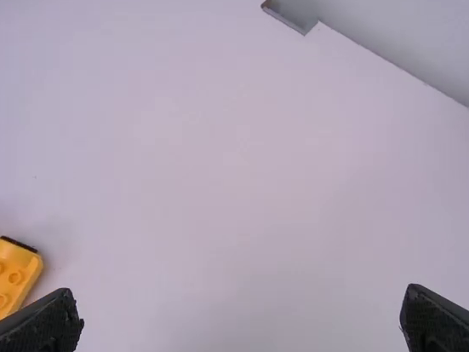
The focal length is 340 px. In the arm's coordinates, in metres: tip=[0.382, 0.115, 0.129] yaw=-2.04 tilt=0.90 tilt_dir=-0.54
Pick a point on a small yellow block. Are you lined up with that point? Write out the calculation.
Small yellow block: at (2, 270)
Going straight down, the gripper lands at: (222, 328)
Gap right in the image ≈ -0.152 m
Gap up in the image ≈ 0.035 m
Image right, in the arm's axes = (cos(yaw), sin(yaw)) = (cos(-2.04), sin(-2.04)) = (-0.452, -0.892)
Image up, in the arm's axes = (-sin(yaw), cos(yaw)) = (0.892, -0.452)
Move = gap right * image right + gap up * image up = -0.152 * (-0.452, -0.892) + 0.035 * (0.892, -0.452) = (0.100, 0.120) m
Target = tip + move = (0.382, 0.115) + (0.100, 0.120) = (0.482, 0.235) m
Distance to move = sqrt(0.100^2 + 0.120^2) = 0.156 m
Lined up (within 0.02 m)? 0.156 >= 0.02, so no
